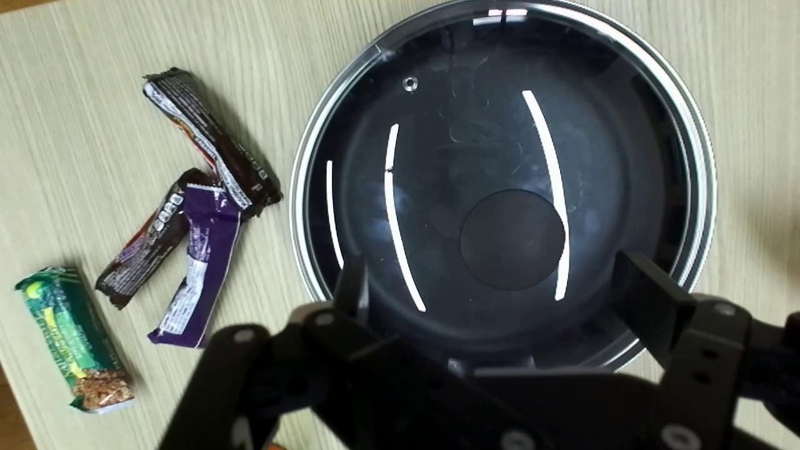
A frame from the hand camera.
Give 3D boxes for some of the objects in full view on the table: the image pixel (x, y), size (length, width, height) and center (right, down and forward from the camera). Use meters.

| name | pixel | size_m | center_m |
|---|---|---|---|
| purple candy bar | [215, 221] | [0.136, 0.045, 0.031] | [-0.162, 0.034, 0.373] |
| green granola bar | [59, 302] | [0.131, 0.047, 0.026] | [-0.274, 0.098, 0.397] |

